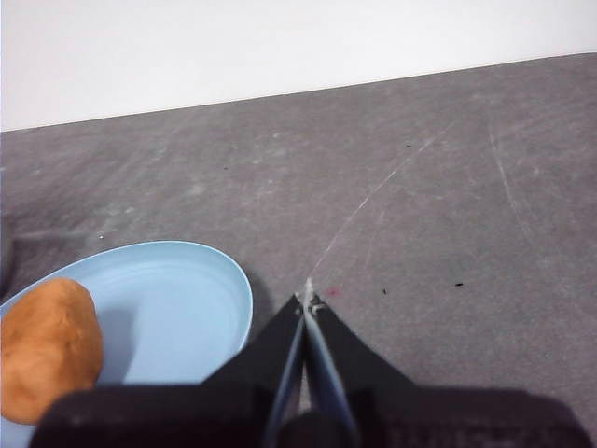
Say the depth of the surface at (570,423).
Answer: 5.3 centimetres
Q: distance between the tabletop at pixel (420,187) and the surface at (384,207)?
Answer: 4.9 centimetres
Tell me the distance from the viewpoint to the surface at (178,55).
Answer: 72.8 centimetres
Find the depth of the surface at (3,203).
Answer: 53.1 centimetres
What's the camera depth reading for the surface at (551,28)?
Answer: 67.0 centimetres
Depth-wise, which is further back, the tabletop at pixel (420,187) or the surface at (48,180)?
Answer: the surface at (48,180)
